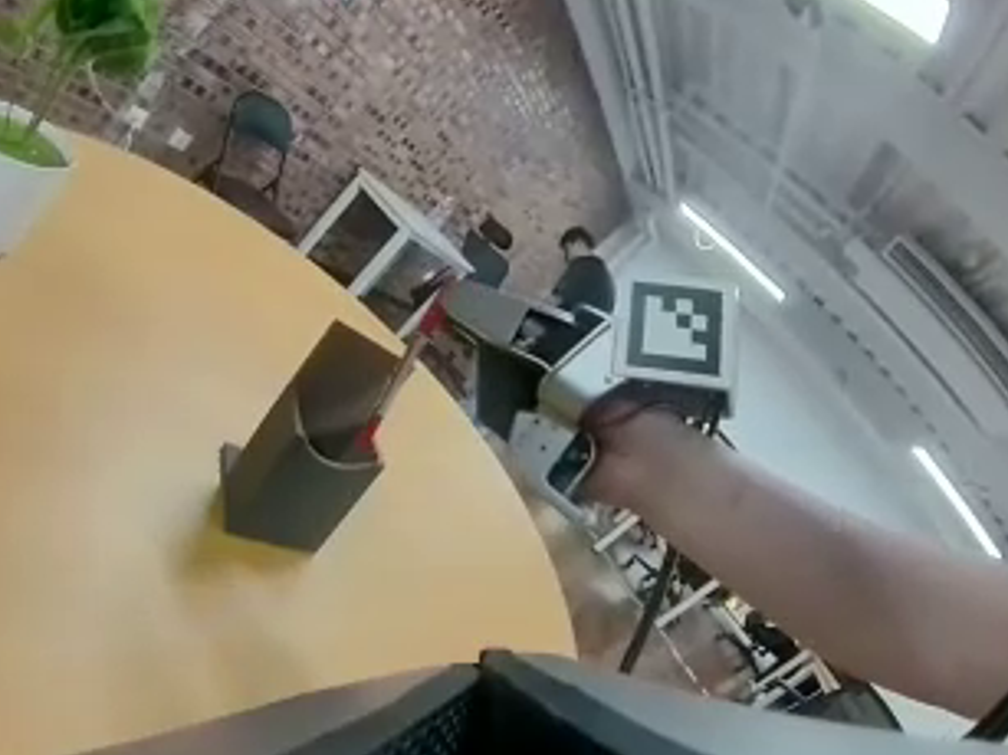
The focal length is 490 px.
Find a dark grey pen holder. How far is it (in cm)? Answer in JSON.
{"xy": [300, 457], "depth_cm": 33.0}
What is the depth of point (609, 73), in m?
3.109
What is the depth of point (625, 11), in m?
2.333
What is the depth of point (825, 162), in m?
2.516
